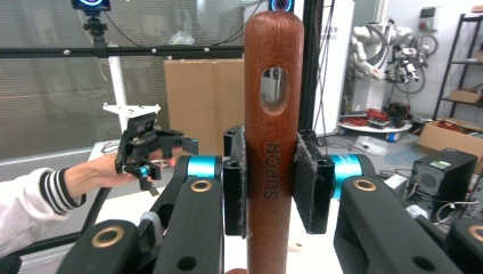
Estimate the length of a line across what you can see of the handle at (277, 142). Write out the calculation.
Real size ≈ 1.8 cm
Edge pixels: (246, 142), (295, 142)
Size in pixels = 295 - 246 = 49 px
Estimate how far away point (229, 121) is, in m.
2.023
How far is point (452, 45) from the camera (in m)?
2.505
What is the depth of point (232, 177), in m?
0.078
